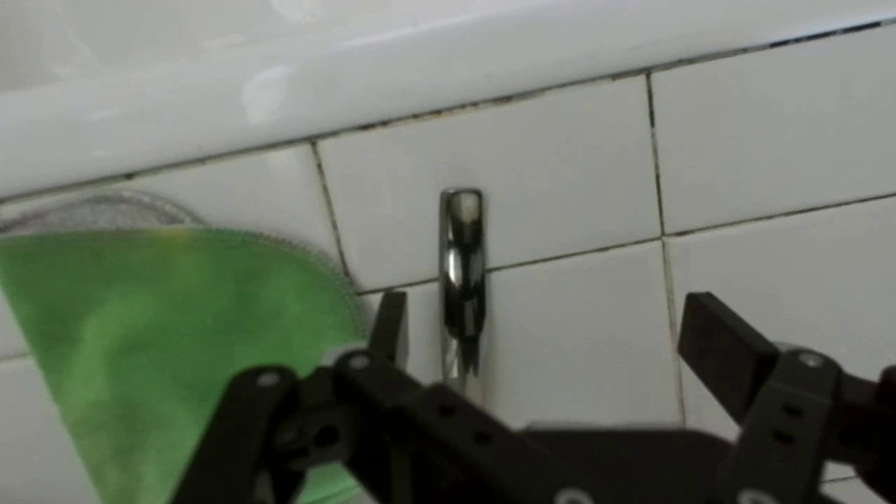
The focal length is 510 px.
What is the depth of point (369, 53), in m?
0.162
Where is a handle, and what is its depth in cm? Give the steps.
Pixel: (463, 262)
Edge pixels: (460, 188), (465, 380)
Span in the image = √((465 − 460)² + (380 − 188)²) = 192 px
Real span ≈ 6.9 cm
Distance = focal length × real span ÷ span in the image = 510 × 6.9 ÷ 192 = 18.3 cm
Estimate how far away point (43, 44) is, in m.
0.165
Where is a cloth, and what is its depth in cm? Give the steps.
Pixel: (182, 329)
Edge pixels: (48, 386), (320, 259)
Span in the image = √((320 − 48)² + (386 − 259)²) = 300 px
Real span ≈ 9.8 cm
Distance = focal length × real span ÷ span in the image = 510 × 9.8 ÷ 300 = 16.7 cm
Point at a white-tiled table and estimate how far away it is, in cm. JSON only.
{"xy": [581, 329], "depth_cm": 18.6}
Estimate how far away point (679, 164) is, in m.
0.172
